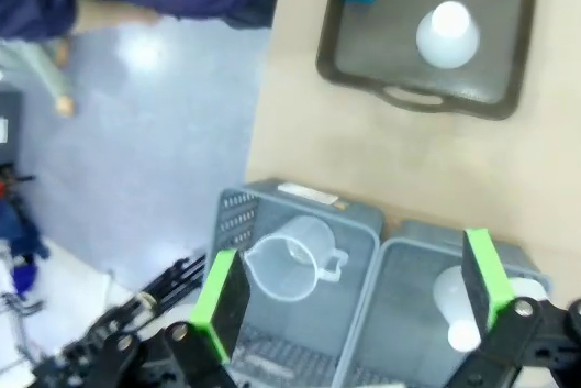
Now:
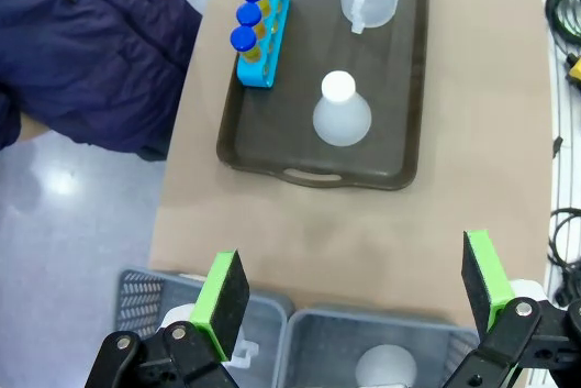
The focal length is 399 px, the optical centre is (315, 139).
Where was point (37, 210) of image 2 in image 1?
[123, 92]
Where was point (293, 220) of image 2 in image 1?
[391, 138]
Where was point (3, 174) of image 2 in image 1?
[87, 61]
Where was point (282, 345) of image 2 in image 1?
[374, 270]
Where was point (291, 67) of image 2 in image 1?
out of view
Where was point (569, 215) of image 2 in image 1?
out of view
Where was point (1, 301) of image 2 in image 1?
[89, 184]
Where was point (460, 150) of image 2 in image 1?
[563, 84]
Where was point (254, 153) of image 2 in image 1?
[354, 67]
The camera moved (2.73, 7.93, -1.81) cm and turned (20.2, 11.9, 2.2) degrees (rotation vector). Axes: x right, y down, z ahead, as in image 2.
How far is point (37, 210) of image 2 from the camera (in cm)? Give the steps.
In image 1: (123, 92)
Lens distortion: too large to triangulate
Estimated depth ≈ 157.0 cm
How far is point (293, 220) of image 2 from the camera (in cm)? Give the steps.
In image 1: (391, 138)
Lens distortion: small
Corrected for the turn = (391, 138) rotated by (-20.2, -11.9, -2.2) degrees = (311, 282)
Parallax in y = 282 - 220 = 62 px
Pixels from centre = 282 - 139 = 143 px
Depth = (focal length · move down - pixels from centre · move ahead) / parallax = (399 · 7.93 - 143 · (-1.81)) / 62 = (3164.07 - (-258.83)) / 62 = 3422.9 / 62 = 55.2 cm
